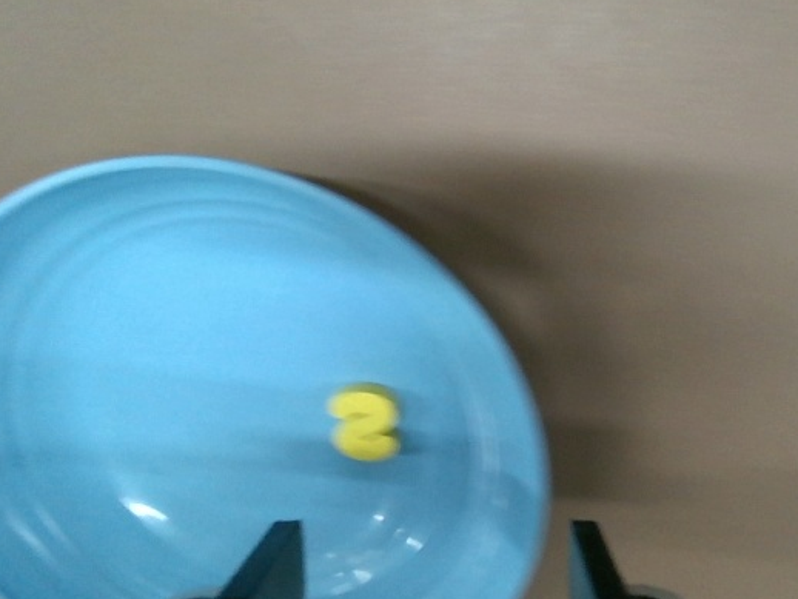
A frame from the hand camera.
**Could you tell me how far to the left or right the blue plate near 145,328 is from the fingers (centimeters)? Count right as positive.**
-9.1

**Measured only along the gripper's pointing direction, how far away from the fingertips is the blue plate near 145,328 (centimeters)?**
2.3

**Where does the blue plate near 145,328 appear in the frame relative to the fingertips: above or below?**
above

